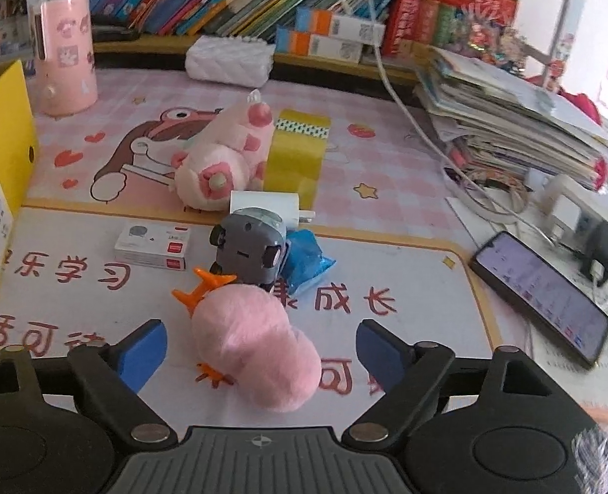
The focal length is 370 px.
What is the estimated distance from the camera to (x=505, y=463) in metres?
0.05

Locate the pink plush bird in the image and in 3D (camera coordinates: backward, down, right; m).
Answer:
(257, 348), at (-0.180, 0.051, -0.022)

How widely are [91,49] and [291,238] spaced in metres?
0.38

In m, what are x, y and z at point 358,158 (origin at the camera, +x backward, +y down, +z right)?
(-0.414, -0.100, 0.063)

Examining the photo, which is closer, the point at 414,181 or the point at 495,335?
the point at 495,335

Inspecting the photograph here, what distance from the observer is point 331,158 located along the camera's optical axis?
1.325 feet

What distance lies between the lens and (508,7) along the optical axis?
0.52 metres

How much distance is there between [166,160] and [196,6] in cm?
38.1

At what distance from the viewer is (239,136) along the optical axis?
278 millimetres

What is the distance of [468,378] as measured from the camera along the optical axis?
0.08 metres

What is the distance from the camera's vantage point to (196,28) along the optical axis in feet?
1.85

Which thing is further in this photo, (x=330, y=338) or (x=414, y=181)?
(x=414, y=181)

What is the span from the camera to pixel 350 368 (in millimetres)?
229

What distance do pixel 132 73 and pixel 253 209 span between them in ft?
1.49

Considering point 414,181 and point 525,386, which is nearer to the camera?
point 525,386

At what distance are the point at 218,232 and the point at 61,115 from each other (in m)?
0.35

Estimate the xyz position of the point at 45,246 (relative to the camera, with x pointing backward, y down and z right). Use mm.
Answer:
(-245, 0, -205)

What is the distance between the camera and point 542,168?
0.43 meters
